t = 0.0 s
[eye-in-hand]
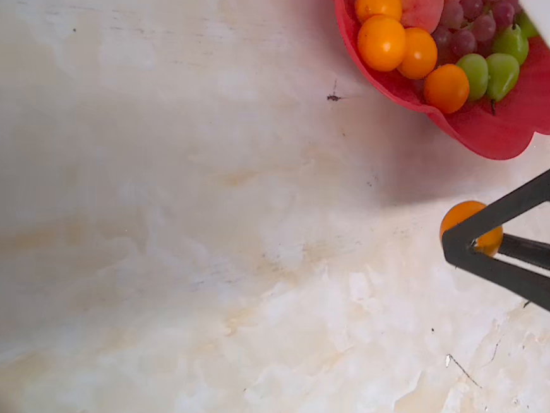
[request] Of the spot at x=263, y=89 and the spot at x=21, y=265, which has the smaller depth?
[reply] spot at x=21, y=265
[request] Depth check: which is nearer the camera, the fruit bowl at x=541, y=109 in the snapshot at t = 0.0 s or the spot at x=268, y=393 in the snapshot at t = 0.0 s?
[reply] spot at x=268, y=393 in the snapshot at t = 0.0 s
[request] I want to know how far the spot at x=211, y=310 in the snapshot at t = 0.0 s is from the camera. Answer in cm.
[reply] 23.1
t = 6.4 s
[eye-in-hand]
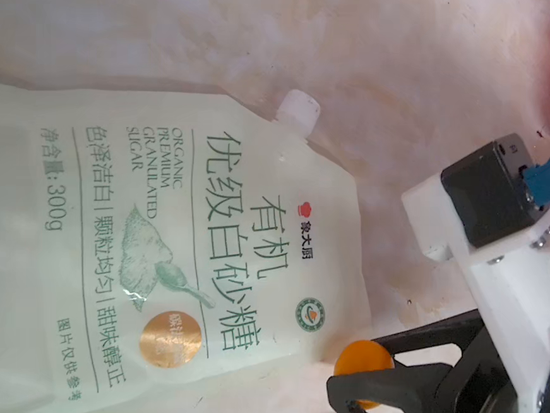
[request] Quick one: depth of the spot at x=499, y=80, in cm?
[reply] 32.6
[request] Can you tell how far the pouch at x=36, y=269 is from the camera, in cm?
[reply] 18.8
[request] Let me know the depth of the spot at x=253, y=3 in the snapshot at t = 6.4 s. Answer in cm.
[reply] 24.9
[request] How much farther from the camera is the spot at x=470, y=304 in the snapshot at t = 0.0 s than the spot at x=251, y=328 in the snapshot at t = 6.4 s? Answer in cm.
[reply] 5.0
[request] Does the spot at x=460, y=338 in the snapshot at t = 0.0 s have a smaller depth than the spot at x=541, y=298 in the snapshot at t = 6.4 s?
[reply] nope
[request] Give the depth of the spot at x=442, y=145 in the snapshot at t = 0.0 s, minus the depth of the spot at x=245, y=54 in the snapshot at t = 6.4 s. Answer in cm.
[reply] 5.7
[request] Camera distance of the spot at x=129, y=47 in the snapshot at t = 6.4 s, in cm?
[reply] 22.5
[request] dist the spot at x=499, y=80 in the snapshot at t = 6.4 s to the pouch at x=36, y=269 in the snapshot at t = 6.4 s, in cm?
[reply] 33.1
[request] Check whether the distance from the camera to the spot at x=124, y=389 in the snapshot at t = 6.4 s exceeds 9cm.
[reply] yep
